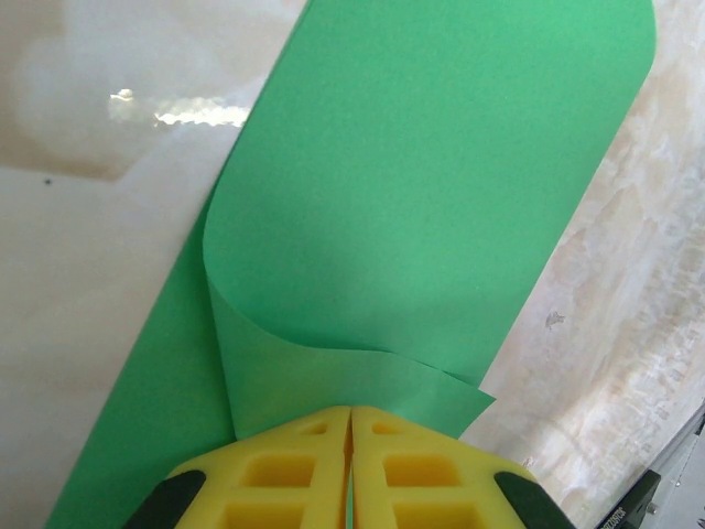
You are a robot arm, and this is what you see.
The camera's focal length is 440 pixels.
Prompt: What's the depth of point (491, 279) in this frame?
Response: The camera sees point (491, 279) at a depth of 4.4 inches.

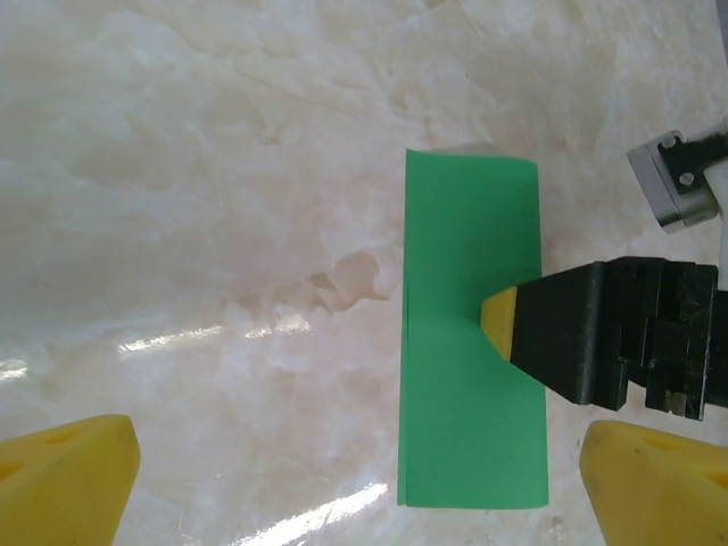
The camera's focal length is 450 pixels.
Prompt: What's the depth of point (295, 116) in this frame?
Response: The camera sees point (295, 116) at a depth of 8.5 inches.

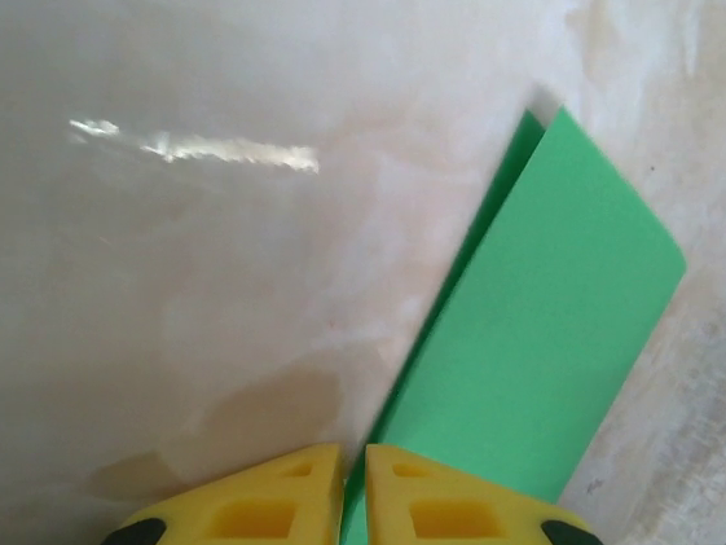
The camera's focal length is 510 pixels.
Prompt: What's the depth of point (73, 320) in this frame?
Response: The camera sees point (73, 320) at a depth of 2.2 inches.

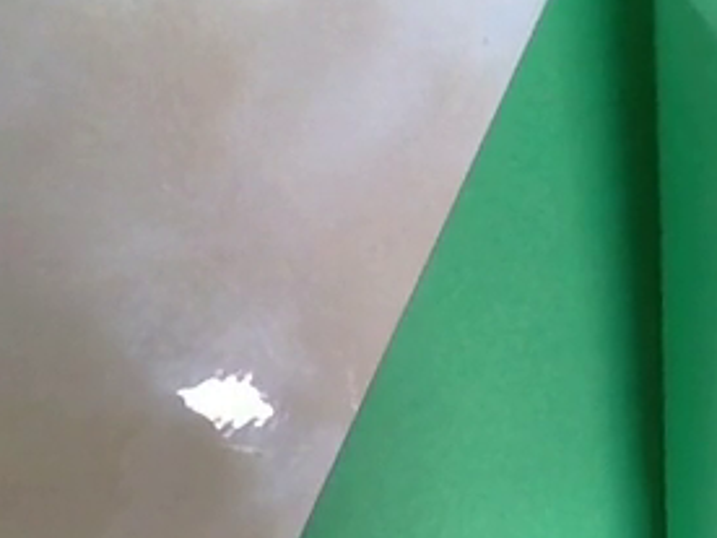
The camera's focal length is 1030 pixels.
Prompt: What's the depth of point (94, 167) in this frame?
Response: The camera sees point (94, 167) at a depth of 2.4 inches.

